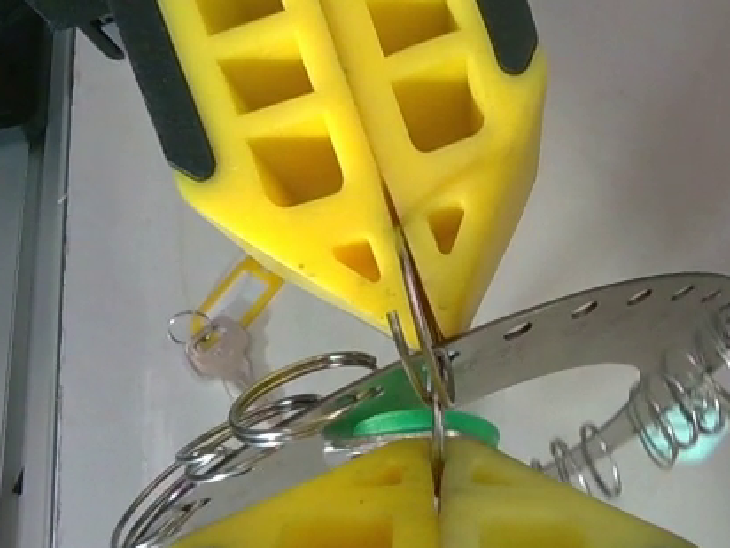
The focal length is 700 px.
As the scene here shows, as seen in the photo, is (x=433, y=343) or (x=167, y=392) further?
(x=167, y=392)

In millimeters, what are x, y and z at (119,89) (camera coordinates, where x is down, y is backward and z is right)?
(-100, -383, -132)

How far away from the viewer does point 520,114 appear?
0.292 ft

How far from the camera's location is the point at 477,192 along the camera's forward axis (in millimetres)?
90

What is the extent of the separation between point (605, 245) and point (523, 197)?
216 millimetres

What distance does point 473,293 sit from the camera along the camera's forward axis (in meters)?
0.096

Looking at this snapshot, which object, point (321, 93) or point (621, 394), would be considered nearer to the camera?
point (321, 93)

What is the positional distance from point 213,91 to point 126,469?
0.739 feet

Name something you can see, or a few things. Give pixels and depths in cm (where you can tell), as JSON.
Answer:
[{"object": "flat perforated strip", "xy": [608, 320]}, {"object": "yellow-headed key", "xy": [231, 307], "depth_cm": 30.7}]

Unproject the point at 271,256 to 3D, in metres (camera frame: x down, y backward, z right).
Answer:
(-0.002, -0.093, -0.012)

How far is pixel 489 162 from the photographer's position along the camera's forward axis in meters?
0.090

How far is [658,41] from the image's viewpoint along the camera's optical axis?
0.353 m

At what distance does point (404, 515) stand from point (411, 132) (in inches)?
1.98

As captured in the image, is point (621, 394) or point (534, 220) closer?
point (621, 394)

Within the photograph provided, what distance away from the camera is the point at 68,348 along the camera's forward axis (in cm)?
31.0

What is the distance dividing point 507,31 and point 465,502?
5.8 centimetres

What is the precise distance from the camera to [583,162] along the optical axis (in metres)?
0.322

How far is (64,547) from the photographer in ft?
0.886
